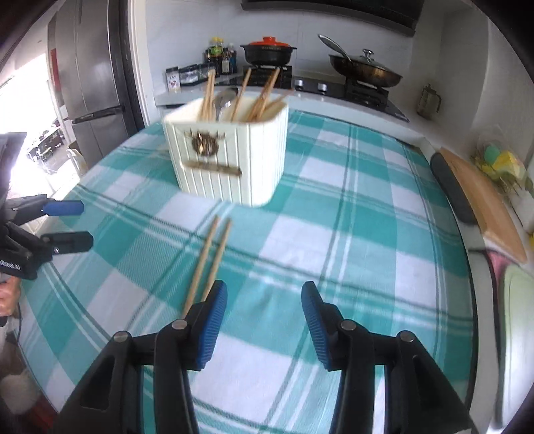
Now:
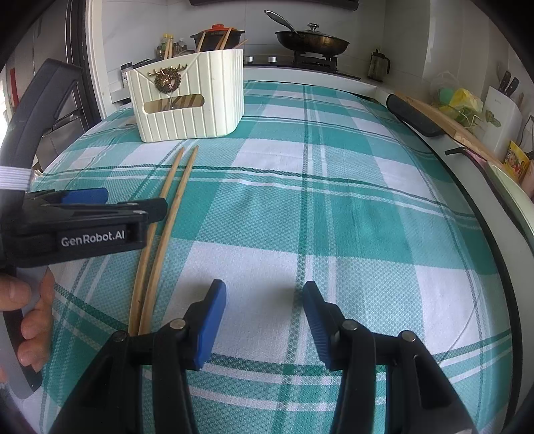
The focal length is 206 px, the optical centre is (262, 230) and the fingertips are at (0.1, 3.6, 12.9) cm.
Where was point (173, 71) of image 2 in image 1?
[210, 138]
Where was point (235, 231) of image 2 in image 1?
[250, 329]
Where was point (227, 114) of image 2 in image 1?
[264, 187]
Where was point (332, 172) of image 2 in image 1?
[348, 274]
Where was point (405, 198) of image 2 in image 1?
[404, 309]
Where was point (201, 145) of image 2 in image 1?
[236, 217]
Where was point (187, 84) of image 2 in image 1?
[225, 154]
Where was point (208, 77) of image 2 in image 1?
[247, 153]
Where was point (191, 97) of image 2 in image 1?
[228, 167]
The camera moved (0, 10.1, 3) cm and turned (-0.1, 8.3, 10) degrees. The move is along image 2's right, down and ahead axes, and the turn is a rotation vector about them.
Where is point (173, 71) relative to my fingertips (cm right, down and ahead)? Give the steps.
Match in image 1: (210, 138)
Lens distortion: too large to triangulate
Estimated depth ≈ 17.8 cm
Right of the camera ≈ -11.1 cm
Down from the camera ≈ -19.6 cm
Offset = (right, down, depth) − fingertips = (-11.1, -19.6, 17.8) − (0.1, 3.6, 12.9) = (-11.2, -23.2, 4.9) cm
Would the fingertips close on that exact spot? no
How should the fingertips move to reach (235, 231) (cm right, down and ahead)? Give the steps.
Match in image 1: (250, 329)
Lens distortion: too large to triangulate
Estimated depth ≈ 15.4 cm
Right of the camera = (x − centre x) × depth ÷ focal length = (235 − 262) × 15.4 ÷ 206 = -2.0 cm
Down from the camera = (y − centre y) × depth ÷ focal length = (231 − 230) × 15.4 ÷ 206 = 0.1 cm
Offset = (right, down, depth) − fingertips = (-2.0, 0.1, 15.4) − (0.1, 3.6, 12.9) = (-2.1, -3.5, 2.5) cm
Would the fingertips close on that exact spot? no
